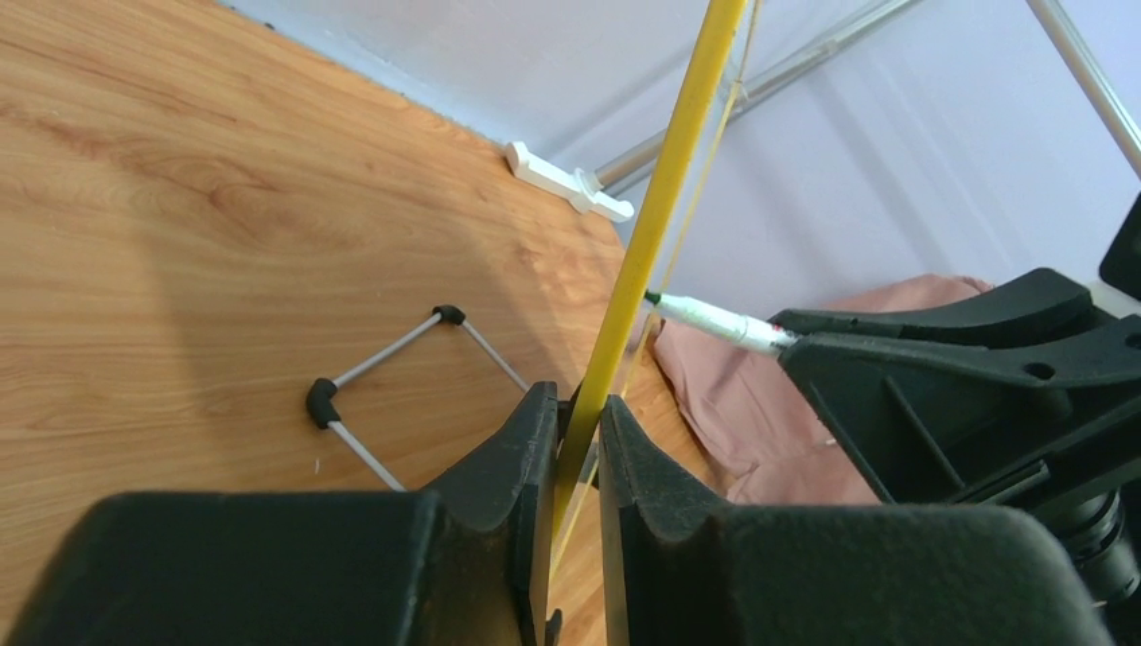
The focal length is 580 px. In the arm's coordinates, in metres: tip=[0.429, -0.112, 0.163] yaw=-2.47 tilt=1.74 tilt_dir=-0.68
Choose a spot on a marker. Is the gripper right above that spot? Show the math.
Marker: at (750, 333)
Spot straight below the gripper: (243, 600)
Gap right in the image ≈ 0.033 m
Gap up in the image ≈ 0.034 m
Image right, in the arm's axes = (cos(yaw), sin(yaw)) = (cos(-2.47), sin(-2.47)) = (-0.783, -0.622)
Image up, in the arm's axes = (-sin(yaw), cos(yaw)) = (0.622, -0.783)
Move = gap right × image right + gap up × image up = 0.033 × (-0.783, -0.622) + 0.034 × (0.622, -0.783) = (-0.005, -0.047) m
Target = tip + move = (0.429, -0.112) + (-0.005, -0.047) = (0.424, -0.159) m
Distance to move = √((-0.005)² + (-0.047)²) = 0.047 m
Lined up (within 0.02 m)? 0.047 ≥ 0.02, so no
